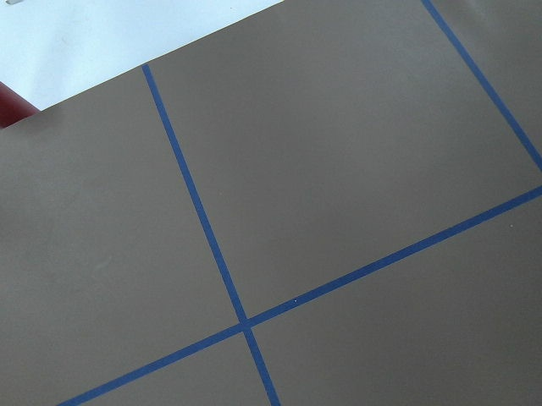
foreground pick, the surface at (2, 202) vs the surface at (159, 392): The surface at (159, 392).
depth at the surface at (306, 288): 46.4 cm.
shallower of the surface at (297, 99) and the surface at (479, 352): The surface at (479, 352).
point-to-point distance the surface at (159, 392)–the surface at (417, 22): 57.6 cm.
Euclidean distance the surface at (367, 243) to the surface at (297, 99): 21.1 cm.
